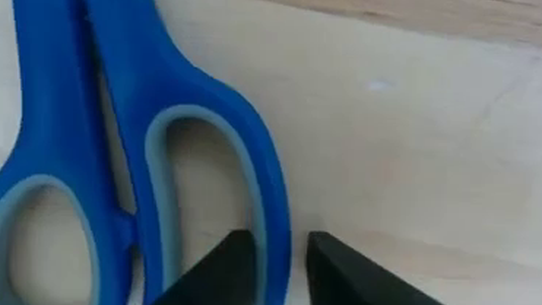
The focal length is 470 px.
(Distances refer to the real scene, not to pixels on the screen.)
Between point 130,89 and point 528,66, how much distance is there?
78mm

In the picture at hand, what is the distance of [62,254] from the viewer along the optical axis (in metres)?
0.104

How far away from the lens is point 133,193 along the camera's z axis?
9.7cm

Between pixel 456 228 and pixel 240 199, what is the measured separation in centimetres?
4.7

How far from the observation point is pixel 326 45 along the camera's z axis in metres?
0.096

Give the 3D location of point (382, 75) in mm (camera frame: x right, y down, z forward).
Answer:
(22, -15, 97)

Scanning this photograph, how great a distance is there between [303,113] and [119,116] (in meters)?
0.037

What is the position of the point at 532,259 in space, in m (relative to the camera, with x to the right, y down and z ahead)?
(0.056, 0.023, 0.105)

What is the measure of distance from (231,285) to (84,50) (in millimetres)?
53

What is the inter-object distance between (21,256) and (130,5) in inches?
2.45

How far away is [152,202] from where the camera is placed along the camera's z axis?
0.095 m

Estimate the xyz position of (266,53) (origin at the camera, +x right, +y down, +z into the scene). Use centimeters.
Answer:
(-0.1, -2.0, 9.6)

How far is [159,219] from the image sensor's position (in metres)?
0.096

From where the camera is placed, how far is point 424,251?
105mm

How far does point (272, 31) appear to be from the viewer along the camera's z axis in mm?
95

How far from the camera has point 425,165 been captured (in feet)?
0.330

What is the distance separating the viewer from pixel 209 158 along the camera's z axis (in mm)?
99

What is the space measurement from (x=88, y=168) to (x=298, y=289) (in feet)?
0.174
